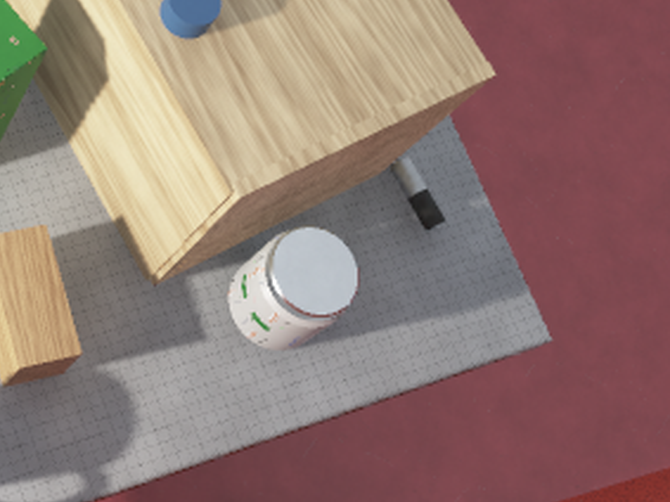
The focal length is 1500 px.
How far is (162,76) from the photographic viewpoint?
1.124 metres

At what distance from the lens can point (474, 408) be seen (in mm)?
2139

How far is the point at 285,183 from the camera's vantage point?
1171 mm

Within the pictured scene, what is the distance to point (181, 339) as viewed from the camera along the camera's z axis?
130.6cm

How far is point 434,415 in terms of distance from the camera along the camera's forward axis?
2.111m

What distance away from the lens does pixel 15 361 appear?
1.178 meters

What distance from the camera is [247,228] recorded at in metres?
1.294
